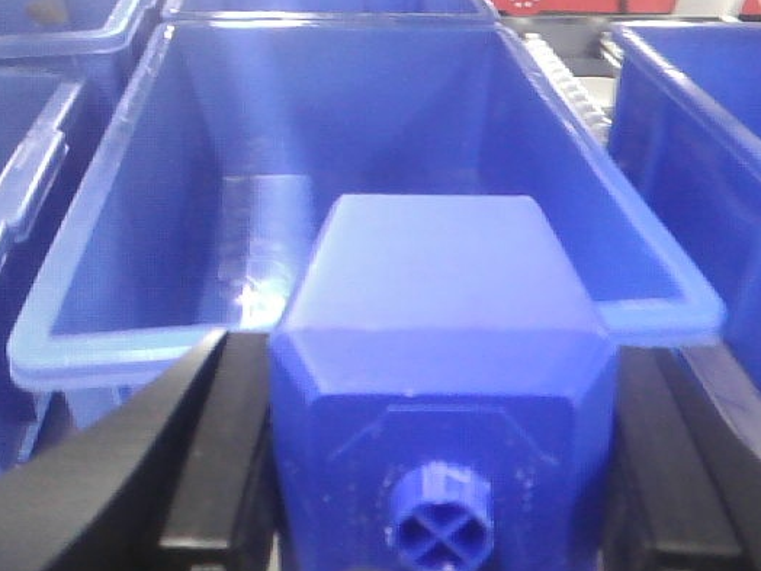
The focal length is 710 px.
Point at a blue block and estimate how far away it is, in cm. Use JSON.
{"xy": [443, 352], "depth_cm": 8.3}
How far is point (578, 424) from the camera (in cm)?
8.1
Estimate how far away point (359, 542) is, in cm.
8.7
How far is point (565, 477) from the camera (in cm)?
8.4
